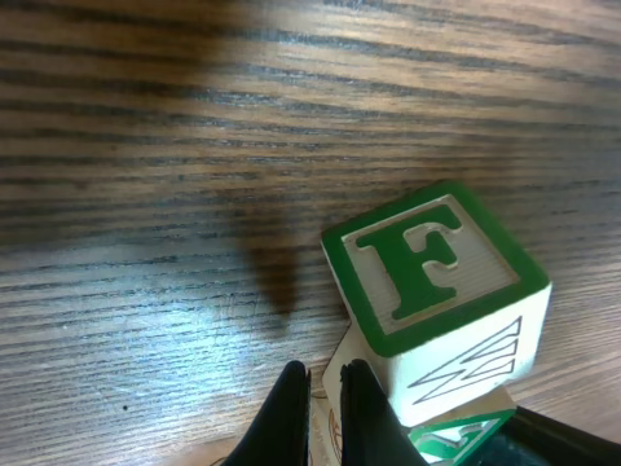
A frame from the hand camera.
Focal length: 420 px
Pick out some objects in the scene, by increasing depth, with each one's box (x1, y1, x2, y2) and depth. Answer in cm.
- green white letter block: [322, 183, 551, 427]; 6.8 cm
- green white letter block: [310, 387, 516, 466]; 9.4 cm

